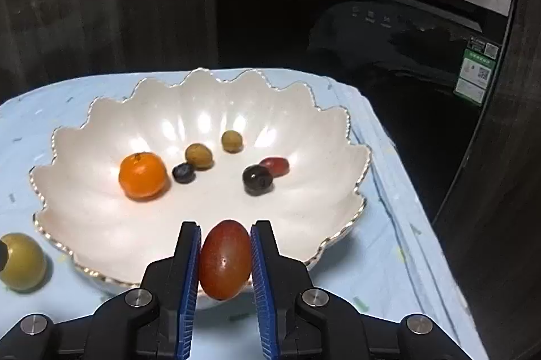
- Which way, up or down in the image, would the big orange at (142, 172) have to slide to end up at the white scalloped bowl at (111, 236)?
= down
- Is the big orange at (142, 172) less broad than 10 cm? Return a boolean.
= True
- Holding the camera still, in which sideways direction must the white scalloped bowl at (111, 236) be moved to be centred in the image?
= right
